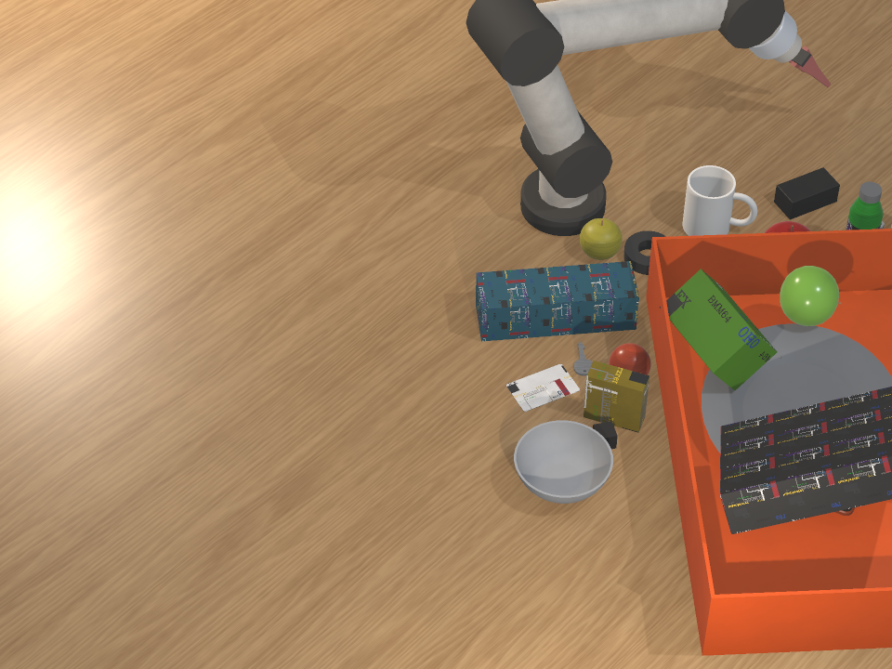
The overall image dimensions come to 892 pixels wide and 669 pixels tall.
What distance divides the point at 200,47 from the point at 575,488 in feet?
3.417

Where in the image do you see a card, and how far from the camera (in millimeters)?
[543, 387], 2925 millimeters

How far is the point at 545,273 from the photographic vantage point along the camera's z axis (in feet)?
9.769

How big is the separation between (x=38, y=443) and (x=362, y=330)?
469mm

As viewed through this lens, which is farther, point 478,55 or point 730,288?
point 478,55

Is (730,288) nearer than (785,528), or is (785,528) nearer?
(785,528)

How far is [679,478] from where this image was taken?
2.773 metres

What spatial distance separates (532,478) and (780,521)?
38.0 cm

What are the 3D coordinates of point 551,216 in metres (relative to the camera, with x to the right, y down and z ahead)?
(0.151, -0.168, 3.098)

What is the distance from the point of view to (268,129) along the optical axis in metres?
3.273

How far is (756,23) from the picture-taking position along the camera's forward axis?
3006mm

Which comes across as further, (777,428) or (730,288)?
(730,288)

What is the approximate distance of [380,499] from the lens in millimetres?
2797

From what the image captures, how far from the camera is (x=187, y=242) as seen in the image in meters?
3.111

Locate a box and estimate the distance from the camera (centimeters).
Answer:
(616, 396), 283.5 centimeters

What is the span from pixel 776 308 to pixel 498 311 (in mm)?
398

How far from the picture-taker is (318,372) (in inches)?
115.92

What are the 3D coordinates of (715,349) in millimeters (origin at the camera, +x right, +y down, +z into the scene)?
(352, 20, 2822)

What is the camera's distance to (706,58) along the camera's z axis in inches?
133.32
